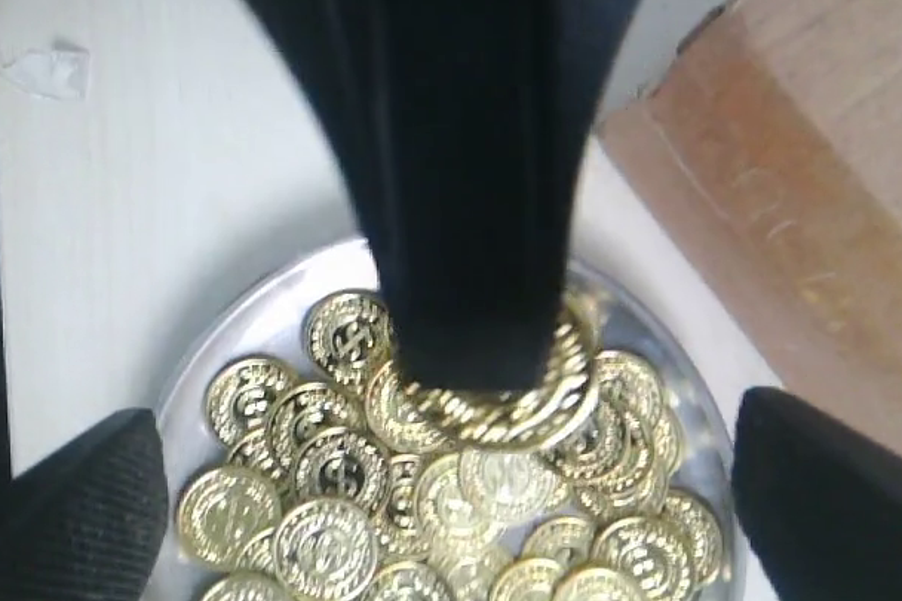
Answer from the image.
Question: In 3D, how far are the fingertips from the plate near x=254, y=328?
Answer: 15 cm

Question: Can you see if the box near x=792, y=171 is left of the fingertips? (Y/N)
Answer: N

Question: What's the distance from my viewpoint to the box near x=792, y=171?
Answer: 19 cm

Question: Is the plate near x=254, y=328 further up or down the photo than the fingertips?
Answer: Up

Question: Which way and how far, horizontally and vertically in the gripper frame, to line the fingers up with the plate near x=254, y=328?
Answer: Left 6 cm, down 4 cm

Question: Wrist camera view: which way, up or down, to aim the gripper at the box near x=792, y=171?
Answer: Up

